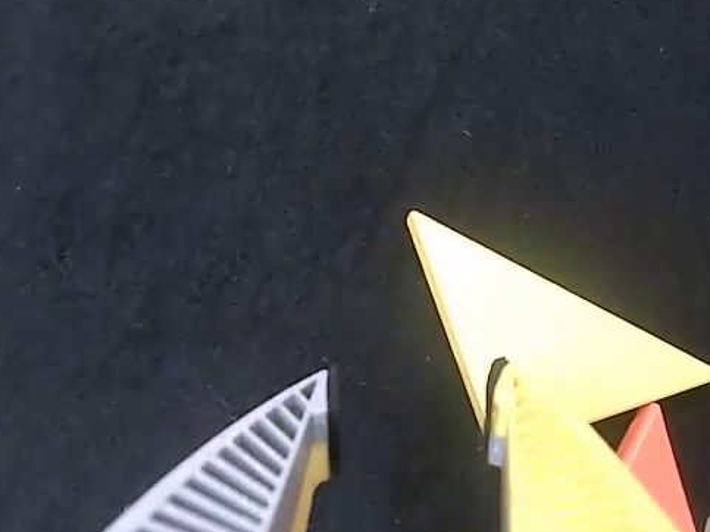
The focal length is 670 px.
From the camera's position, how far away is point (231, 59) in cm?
20.3

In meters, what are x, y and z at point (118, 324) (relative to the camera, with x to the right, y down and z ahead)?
(-0.062, 0.015, 0.177)

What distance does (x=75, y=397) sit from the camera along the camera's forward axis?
170mm

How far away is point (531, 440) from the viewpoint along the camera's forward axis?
0.113 meters

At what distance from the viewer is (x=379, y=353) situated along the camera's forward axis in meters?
0.181

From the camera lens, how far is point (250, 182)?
19.2cm

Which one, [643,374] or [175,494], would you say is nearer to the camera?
[175,494]

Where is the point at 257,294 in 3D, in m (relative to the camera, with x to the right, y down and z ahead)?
(-0.026, 0.008, 0.183)

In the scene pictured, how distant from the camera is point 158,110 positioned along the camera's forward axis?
0.642 ft

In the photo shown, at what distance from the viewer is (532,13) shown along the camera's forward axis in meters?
0.219

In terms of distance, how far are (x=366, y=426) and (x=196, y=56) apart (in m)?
0.119

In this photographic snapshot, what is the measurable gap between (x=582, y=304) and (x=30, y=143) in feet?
0.522

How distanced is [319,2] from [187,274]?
0.314ft

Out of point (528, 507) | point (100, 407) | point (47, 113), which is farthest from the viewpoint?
point (47, 113)

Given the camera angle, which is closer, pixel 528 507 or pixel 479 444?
pixel 528 507

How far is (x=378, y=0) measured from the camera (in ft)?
0.704

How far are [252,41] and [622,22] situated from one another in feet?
0.397

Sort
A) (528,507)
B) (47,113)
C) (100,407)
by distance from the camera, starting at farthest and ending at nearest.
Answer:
(47,113), (100,407), (528,507)

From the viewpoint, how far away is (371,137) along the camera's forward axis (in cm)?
20.0

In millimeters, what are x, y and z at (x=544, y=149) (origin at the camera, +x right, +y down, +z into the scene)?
(58, -36, 204)

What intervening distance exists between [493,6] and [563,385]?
0.124 m

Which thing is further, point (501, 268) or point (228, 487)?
point (501, 268)
